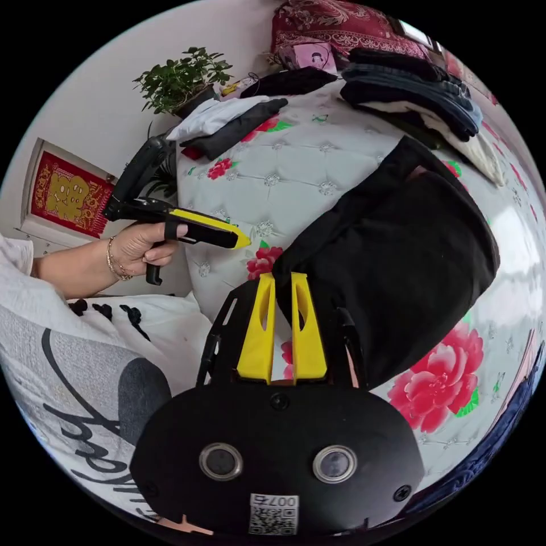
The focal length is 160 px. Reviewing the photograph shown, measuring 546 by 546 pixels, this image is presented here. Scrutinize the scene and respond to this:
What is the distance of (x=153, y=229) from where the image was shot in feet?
0.48
